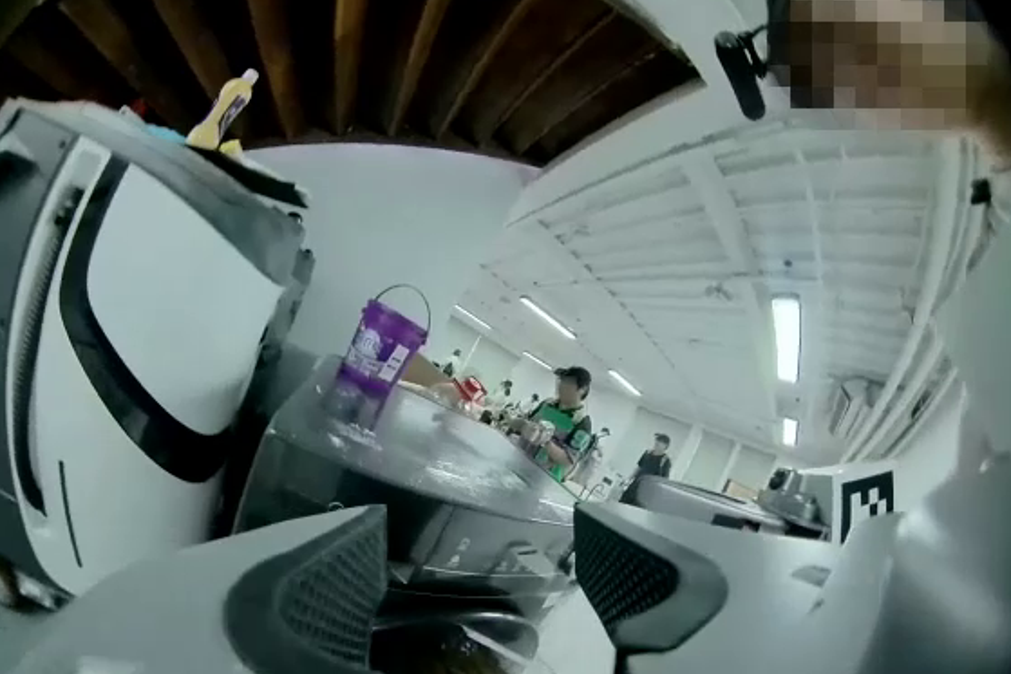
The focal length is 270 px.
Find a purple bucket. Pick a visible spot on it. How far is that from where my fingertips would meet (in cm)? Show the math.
Where the fingertips would meet: at (496, 498), depth ≈ 11.0 cm
Purple bucket: at (387, 338), depth ≈ 55.3 cm
Ahead = object depth − fingertip depth = 55.3 − 11.0 = 44.3 cm
Right of the fingertips ≈ -19.6 cm
Down from the fingertips ≈ -12.6 cm
Distance = √(ahead² + right² + down²) = √(44.3² + (-19.6)² + (-12.6)²) = 50.1 cm
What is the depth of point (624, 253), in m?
2.232
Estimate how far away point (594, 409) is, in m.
6.347
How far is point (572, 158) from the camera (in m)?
1.325
